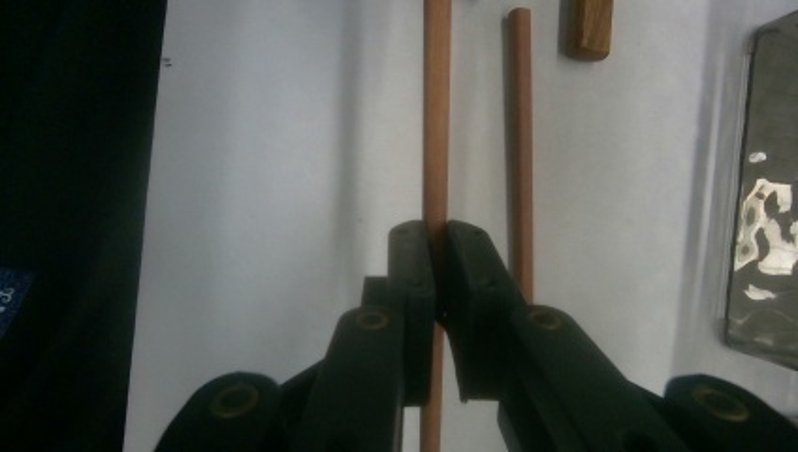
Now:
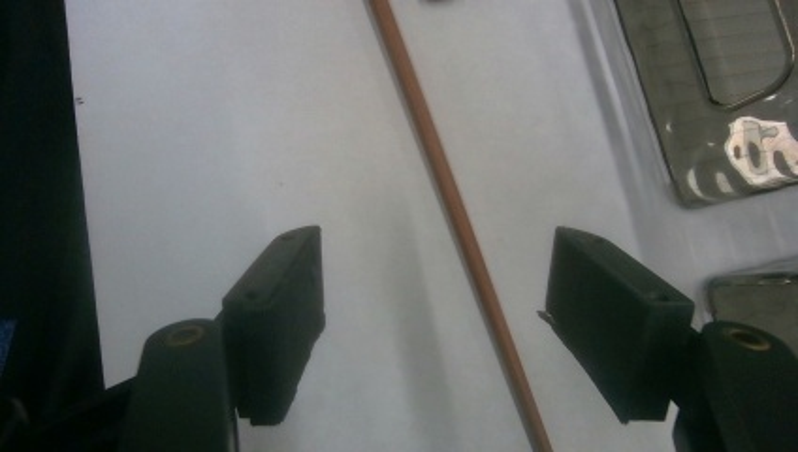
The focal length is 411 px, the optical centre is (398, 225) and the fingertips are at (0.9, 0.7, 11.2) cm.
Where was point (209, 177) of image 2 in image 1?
[289, 192]
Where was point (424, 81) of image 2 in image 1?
[535, 148]
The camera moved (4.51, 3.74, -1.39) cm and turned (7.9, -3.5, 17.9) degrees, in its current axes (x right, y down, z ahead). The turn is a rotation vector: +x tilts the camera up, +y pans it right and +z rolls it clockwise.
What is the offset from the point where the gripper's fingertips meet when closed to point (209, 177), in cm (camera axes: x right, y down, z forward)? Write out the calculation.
Match in image 1: (289, 192)
Lens distortion: small
Corrected for the turn = (289, 192) rotated by (-7.9, 3.5, -17.9) degrees = (319, 279)
Shift in x = 319 − 209 = 110 px
Pixels from centre = 319 − 398 = -79 px
Depth = (focal length × move right − pixels from centre × move ahead) ÷ shift = (411 × 4.51 − (-79) × (-1.39)) ÷ 110 = (1853.61 − 109.81) ÷ 110 = 1743.8 ÷ 110 = 15.9 cm
Right of the camera = (x − centre x) × depth ÷ focal length = (209 − 398) × 15.9 ÷ 411 = -7.3 cm
Down from the camera = (y − centre y) × depth ÷ focal length = (177 − 225) × 15.9 ÷ 411 = -1.9 cm
Offset = (right, down, depth) − fingertips = (-7.3, -1.9, 15.9) − (0.9, 0.7, 11.2) = (-8.2, -2.6, 4.7) cm
Between the fingers? no
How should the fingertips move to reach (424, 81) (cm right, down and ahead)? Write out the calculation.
Match in image 1: (535, 148)
Lens distortion: small
Corrected for the turn = (535, 148) rotated by (-7.9, 3.5, -17.9) degrees = (538, 162)
Shift in x = 538 − 424 = 114 px
Pixels from centre = 538 − 398 = 140 px
Depth = (focal length × move right − pixels from centre × move ahead) ÷ shift = (411 × 4.51 − 140 × (-1.39)) ÷ 114 = (1853.61 − (-194.6)) ÷ 114 = 2048.21 ÷ 114 = 18.0 cm
Right of the camera = (x − centre x) × depth ÷ focal length = (424 − 398) × 18.0 ÷ 411 = 1.1 cm
Down from the camera = (y − centre y) × depth ÷ focal length = (81 − 225) × 18.0 ÷ 411 = -6.3 cm
Offset = (right, down, depth) − fingertips = (1.1, -6.3, 18.0) − (0.9, 0.7, 11.2) = (0.2, -7.0, 6.8) cm
Between the fingers? no
